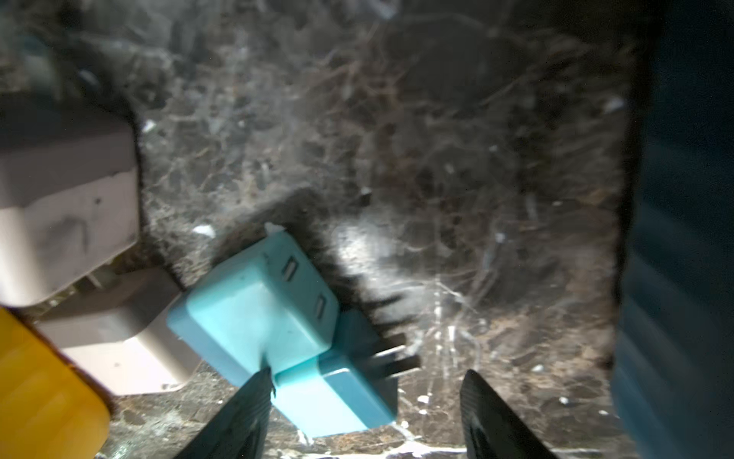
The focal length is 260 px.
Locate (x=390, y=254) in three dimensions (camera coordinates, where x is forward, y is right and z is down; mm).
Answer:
(98, 10, 7)

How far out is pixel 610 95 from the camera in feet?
0.226

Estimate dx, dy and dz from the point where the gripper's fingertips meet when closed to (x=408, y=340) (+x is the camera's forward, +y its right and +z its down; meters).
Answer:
(0.022, 0.020, -0.005)

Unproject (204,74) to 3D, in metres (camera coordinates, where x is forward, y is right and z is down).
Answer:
(0.077, -0.047, -0.044)

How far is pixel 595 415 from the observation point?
0.417 feet

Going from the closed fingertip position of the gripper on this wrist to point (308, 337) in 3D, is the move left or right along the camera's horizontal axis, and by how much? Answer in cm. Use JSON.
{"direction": "left", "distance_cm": 1.9}

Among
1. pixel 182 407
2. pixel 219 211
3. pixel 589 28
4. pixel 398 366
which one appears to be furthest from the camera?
pixel 182 407

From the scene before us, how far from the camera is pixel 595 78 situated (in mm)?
68

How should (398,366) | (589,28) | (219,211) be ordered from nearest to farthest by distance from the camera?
(589,28), (219,211), (398,366)

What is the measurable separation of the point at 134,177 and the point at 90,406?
14.6 centimetres

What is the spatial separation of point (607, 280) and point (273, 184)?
0.124 metres

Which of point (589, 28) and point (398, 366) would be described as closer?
point (589, 28)

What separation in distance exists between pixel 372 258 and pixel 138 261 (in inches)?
4.00

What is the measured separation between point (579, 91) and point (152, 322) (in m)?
0.158

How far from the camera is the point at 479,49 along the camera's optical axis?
0.222ft

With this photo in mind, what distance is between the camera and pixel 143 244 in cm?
10.7

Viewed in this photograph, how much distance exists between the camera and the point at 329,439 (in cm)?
16.1

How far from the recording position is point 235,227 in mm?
99

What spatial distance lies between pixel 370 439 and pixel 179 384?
0.365 feet

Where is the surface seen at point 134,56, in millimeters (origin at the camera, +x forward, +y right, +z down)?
(76, -68, -49)

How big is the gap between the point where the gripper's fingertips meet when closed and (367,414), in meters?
0.014

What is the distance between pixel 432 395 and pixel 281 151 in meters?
0.129

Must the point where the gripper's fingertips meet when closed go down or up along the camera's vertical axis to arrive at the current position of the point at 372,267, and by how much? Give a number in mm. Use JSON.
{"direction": "up", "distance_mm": 38}

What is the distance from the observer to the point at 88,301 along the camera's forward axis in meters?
0.100

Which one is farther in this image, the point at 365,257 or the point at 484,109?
the point at 365,257

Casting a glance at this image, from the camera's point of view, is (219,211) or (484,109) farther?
(219,211)

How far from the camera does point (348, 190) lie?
88 millimetres
